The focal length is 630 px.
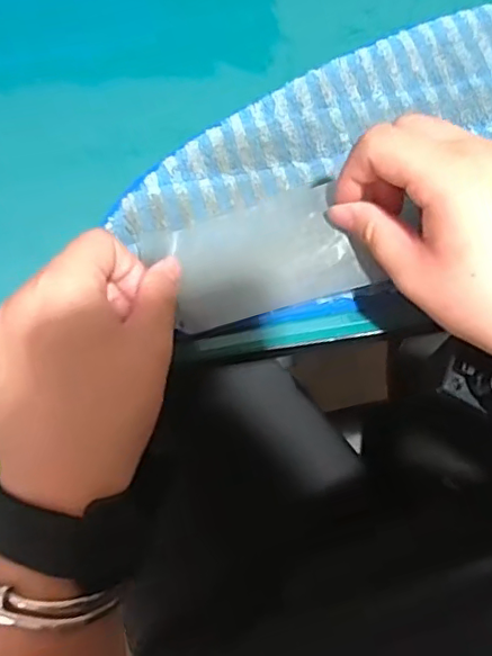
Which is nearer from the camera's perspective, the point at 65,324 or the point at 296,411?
the point at 65,324

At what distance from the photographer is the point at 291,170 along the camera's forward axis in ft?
1.102

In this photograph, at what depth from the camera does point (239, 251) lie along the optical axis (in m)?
0.305

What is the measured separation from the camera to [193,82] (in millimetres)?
633

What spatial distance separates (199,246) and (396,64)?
0.527 feet

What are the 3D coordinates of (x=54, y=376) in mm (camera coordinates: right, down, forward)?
(-73, 18, 243)

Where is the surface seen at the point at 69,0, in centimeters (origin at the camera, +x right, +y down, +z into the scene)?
(-15.3, -28.4, 55.6)

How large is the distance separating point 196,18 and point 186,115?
0.294 feet

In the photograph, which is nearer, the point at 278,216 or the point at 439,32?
the point at 278,216

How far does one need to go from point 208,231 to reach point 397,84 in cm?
14.2

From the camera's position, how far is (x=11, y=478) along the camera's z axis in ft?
0.799

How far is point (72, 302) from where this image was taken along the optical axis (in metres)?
0.248

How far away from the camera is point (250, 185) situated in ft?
1.101

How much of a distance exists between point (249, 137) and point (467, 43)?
0.450 feet

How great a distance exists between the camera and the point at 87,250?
26.4 cm

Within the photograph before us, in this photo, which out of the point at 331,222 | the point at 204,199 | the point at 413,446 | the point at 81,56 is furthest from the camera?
the point at 81,56

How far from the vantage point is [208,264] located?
1.001 feet

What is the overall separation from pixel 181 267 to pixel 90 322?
0.067 metres

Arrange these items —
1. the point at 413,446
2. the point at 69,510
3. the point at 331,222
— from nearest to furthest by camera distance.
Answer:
the point at 69,510, the point at 331,222, the point at 413,446

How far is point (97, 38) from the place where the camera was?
1.901 feet

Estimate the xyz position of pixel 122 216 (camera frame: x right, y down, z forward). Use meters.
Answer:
(-0.064, -0.058, 0.332)

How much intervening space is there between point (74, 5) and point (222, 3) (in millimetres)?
145

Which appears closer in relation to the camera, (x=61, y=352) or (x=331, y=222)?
(x=61, y=352)
